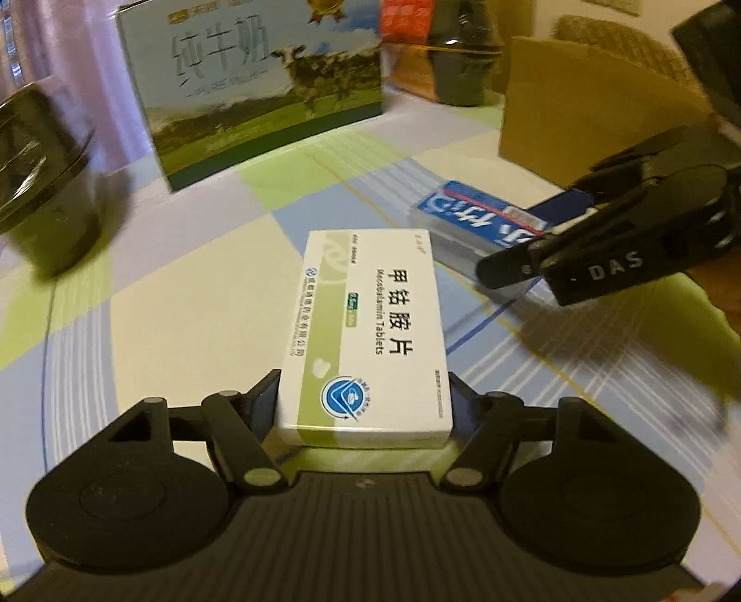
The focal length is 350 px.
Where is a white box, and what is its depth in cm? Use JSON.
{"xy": [364, 377], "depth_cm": 13.6}
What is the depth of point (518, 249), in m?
0.152
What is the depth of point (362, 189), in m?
0.279
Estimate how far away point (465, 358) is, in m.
0.173
